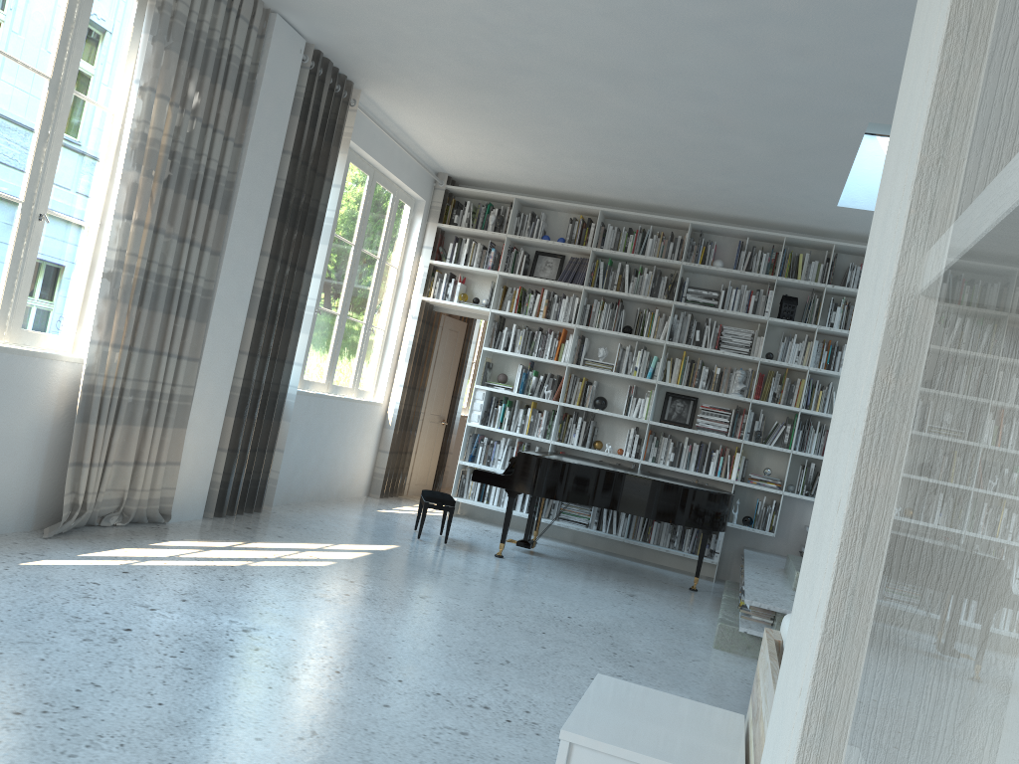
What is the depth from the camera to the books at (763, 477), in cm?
780.7
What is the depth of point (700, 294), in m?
8.107
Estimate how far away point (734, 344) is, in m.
8.012
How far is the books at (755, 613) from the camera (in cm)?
537.1
